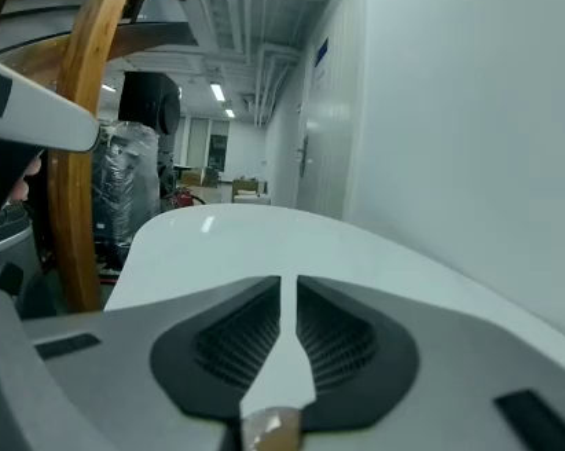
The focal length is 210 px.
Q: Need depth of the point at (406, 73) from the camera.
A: That's 39.0 centimeters.
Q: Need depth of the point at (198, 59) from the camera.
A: That's 187.8 centimeters.
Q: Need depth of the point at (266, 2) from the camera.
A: That's 95.2 centimeters.
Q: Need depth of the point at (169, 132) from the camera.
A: That's 170.7 centimeters.
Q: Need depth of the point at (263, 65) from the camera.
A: That's 178.3 centimeters.
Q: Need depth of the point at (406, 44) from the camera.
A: That's 36.1 centimeters.
